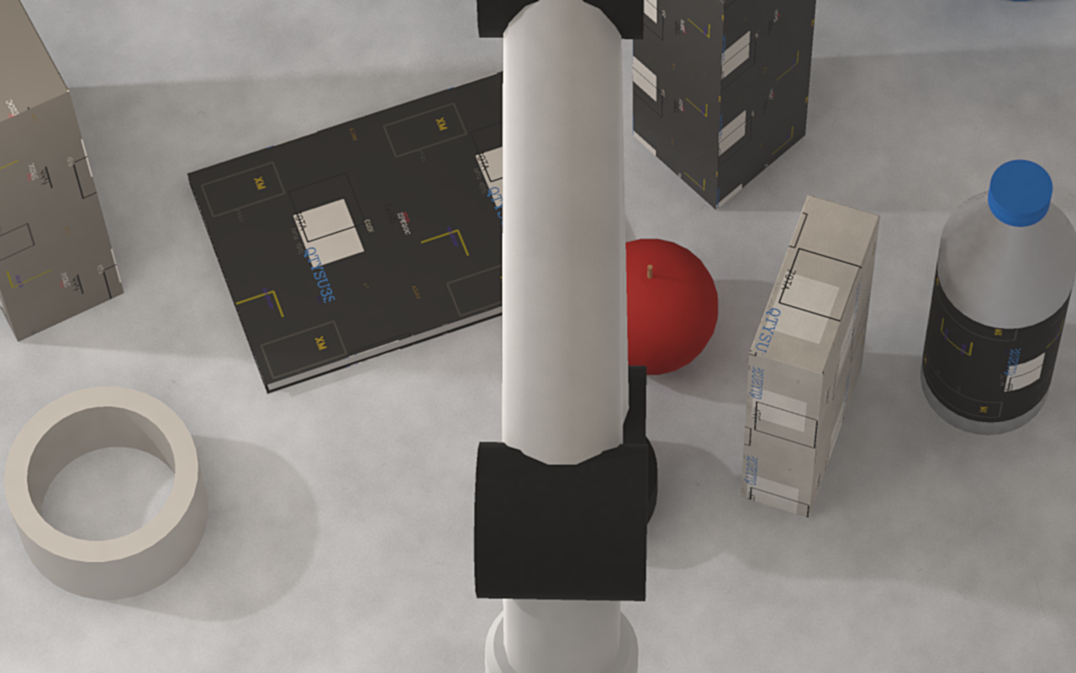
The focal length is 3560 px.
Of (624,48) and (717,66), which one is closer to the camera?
(717,66)

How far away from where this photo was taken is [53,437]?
1839 mm

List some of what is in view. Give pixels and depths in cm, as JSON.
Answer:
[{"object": "box", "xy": [808, 355], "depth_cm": 170.5}]

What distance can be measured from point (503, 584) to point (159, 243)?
30.03 inches

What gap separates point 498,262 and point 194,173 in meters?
0.17

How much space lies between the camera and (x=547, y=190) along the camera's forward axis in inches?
48.13

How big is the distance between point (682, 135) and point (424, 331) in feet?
0.57

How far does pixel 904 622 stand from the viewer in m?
1.82

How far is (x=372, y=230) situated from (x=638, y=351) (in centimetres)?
17.3

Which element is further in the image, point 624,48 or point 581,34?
point 624,48

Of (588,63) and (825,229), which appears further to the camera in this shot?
(825,229)

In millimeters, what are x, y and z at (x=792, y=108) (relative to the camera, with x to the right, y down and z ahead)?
(137, -122, 1912)

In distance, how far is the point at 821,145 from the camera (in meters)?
1.95

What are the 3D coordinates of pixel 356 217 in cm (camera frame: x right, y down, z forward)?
(-9.8, -6.4, 192.4)

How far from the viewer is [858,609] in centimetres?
182.3

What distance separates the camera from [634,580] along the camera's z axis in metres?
1.20

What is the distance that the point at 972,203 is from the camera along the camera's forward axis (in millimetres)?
1750

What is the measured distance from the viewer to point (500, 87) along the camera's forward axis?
6.429ft
